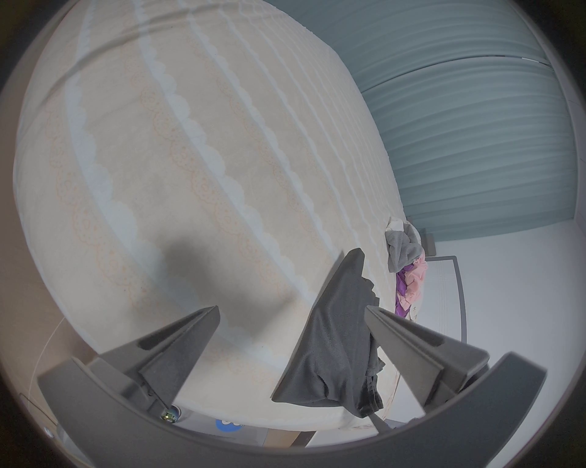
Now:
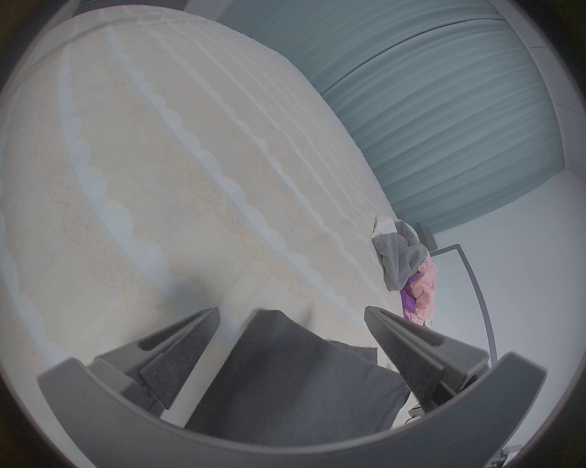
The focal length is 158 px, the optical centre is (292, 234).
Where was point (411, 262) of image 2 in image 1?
[409, 255]
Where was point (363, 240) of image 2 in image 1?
[380, 231]
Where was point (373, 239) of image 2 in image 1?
[385, 233]
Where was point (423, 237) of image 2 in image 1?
[425, 242]
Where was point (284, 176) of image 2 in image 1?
[352, 187]
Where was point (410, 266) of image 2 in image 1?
[407, 257]
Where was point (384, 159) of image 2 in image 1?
[405, 164]
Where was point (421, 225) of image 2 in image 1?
[427, 231]
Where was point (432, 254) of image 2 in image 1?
[429, 258]
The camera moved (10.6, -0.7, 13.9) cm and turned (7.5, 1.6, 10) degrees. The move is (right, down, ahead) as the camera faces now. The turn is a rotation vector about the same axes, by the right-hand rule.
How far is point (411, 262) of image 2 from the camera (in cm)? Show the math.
Same point in image 1: (409, 255)
Lens distortion: too large to triangulate
Estimated depth ≈ 33.4 cm
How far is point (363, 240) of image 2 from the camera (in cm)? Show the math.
Same point in image 1: (380, 231)
Lens distortion: too large to triangulate
Estimated depth ≈ 29.2 cm
